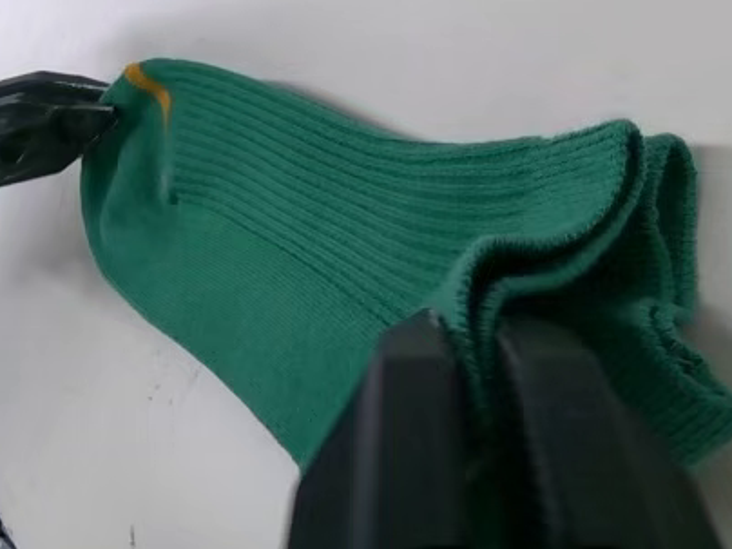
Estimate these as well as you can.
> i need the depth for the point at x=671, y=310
The z-distance from the camera to the point at x=671, y=310 is 104 millimetres.
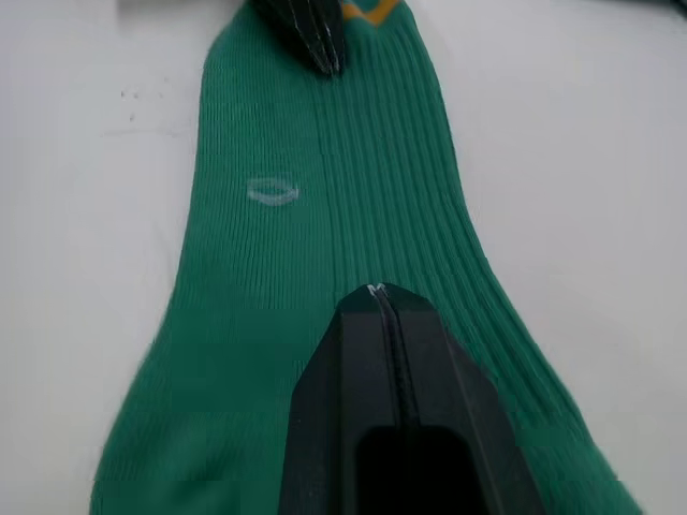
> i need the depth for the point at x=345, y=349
The z-distance from the camera to the point at x=345, y=349 is 68 millimetres.
